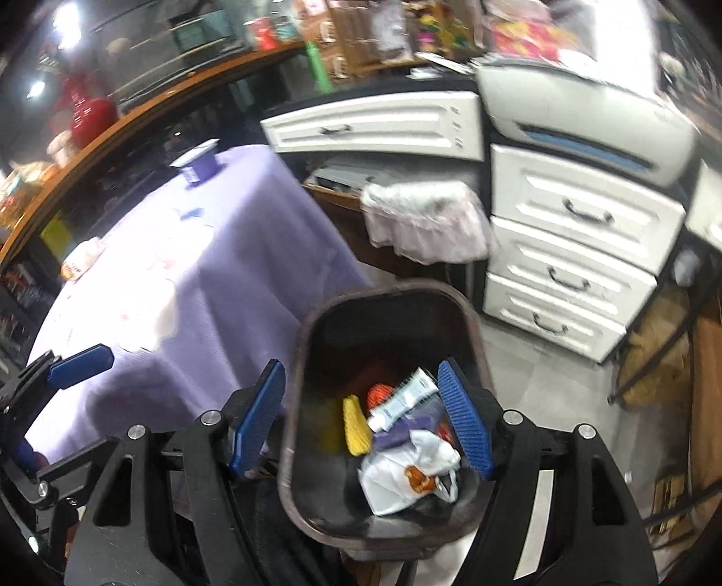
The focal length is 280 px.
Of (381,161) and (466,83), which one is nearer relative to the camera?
(466,83)

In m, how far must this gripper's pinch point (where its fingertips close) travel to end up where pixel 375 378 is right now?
0.371

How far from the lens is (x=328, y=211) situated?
1.021m

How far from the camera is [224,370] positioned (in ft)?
0.697

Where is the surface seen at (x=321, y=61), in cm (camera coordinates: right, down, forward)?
(-13.4, -75.8, 67.4)

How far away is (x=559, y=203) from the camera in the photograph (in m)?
0.428

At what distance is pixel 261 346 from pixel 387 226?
0.596m

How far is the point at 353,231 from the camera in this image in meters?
0.992

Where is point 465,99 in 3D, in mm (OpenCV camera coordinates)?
(195, -364, 405)

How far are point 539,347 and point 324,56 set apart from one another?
1256mm

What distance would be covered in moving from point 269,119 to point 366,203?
0.494 metres

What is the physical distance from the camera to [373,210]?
768mm

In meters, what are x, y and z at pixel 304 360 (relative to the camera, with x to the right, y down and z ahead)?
(-0.067, 0.081, 0.313)

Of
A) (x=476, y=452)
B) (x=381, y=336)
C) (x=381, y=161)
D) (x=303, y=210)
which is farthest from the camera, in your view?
(x=381, y=161)

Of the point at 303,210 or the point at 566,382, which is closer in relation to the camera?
the point at 303,210

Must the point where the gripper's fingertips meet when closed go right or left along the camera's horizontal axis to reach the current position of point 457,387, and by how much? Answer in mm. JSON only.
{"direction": "right", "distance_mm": 34}

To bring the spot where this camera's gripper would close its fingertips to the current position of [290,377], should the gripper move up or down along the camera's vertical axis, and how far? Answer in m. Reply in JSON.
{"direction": "down", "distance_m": 0.062}

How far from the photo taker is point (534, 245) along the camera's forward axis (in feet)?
1.748

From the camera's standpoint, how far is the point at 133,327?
0.550 feet

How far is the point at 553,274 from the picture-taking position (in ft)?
1.768

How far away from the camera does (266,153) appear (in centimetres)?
38.7

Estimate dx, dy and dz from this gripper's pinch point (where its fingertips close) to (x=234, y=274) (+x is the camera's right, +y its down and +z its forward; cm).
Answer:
(-11.7, -5.2, 10.4)

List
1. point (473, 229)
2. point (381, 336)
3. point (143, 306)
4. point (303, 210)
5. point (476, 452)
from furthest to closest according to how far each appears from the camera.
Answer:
point (473, 229) > point (381, 336) > point (303, 210) > point (143, 306) > point (476, 452)

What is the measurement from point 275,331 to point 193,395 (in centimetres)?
11.6

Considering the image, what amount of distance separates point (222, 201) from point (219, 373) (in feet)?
0.645

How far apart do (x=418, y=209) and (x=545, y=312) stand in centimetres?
44.2

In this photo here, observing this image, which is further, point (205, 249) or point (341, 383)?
point (341, 383)
